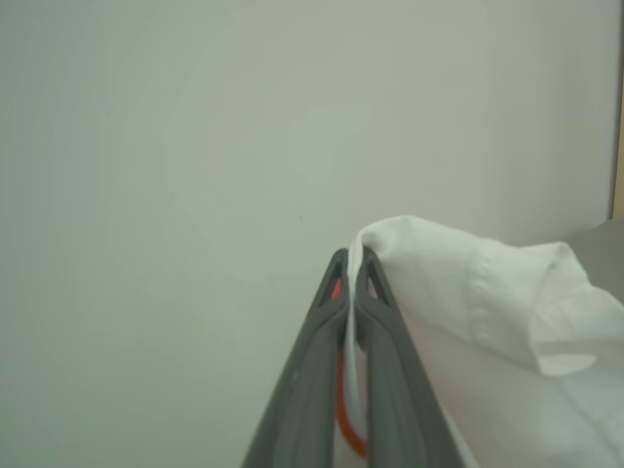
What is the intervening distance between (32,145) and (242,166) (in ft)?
0.934

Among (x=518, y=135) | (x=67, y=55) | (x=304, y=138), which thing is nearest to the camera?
(x=67, y=55)

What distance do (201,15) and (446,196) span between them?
65.4 cm

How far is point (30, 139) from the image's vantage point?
454 mm

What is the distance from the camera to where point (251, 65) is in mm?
559

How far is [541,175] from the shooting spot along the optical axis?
2.662 ft

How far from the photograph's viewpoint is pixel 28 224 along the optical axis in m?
0.467

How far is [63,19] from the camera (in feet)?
1.468

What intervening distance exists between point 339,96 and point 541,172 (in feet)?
2.052

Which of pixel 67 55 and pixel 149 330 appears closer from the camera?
pixel 67 55

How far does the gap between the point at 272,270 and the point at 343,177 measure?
9.58 inches

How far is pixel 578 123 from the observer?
0.833m

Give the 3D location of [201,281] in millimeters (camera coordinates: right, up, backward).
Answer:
(-192, -84, -574)

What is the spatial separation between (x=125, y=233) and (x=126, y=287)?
8.8 cm

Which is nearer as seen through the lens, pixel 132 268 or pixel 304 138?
pixel 132 268

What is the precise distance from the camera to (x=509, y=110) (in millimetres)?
781

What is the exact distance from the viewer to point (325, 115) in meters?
0.630

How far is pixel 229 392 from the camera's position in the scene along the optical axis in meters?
0.619

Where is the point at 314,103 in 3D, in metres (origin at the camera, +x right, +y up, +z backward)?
(0.008, 0.253, -0.616)

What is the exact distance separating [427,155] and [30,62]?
733 mm

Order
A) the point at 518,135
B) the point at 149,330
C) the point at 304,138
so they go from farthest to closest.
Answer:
the point at 518,135, the point at 304,138, the point at 149,330

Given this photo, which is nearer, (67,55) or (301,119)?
(67,55)

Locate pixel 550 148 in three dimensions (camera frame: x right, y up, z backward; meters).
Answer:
(0.684, 0.249, -0.815)
